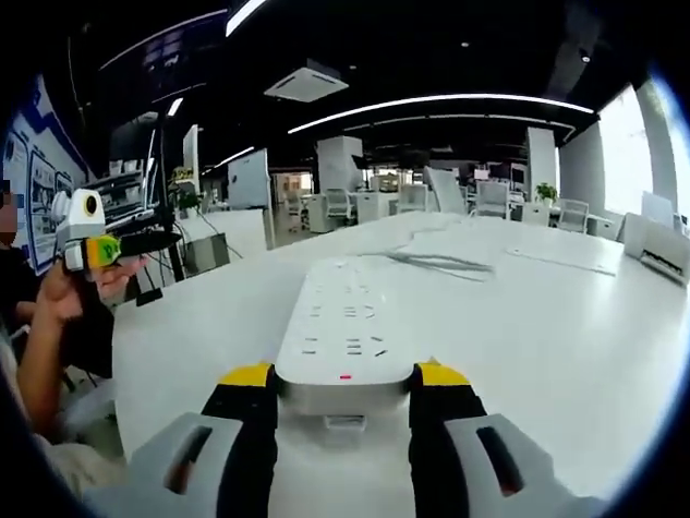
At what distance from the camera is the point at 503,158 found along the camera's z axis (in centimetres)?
456.5

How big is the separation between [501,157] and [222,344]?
21.938 feet

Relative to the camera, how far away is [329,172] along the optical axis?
6106 mm

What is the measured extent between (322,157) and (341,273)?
6.501m

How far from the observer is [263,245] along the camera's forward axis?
2.005 meters

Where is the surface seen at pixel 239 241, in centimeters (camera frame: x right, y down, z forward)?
(-90.9, -15.3, 183.0)

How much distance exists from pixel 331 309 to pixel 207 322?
0.522 feet

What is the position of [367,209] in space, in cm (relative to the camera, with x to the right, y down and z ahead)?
(36.4, -78.1, 359.3)

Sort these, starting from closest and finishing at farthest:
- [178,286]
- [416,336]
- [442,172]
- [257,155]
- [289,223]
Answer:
1. [416,336]
2. [178,286]
3. [442,172]
4. [257,155]
5. [289,223]

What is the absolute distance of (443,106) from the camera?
3900mm

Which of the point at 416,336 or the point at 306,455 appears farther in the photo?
the point at 416,336

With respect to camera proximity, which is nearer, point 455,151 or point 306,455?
point 306,455

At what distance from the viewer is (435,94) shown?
2.968 metres

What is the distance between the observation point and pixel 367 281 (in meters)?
0.207

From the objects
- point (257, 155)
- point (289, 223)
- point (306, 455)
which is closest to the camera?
point (306, 455)

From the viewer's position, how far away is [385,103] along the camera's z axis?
3554 mm

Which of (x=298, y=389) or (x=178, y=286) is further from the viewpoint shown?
(x=178, y=286)

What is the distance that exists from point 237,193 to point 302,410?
292.0 centimetres

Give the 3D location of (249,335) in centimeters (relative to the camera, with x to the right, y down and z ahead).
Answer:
(-9.1, 7.2, 19.7)

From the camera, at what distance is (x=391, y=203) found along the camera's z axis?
376.5cm

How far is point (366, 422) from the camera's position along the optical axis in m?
0.107

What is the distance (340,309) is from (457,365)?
98mm
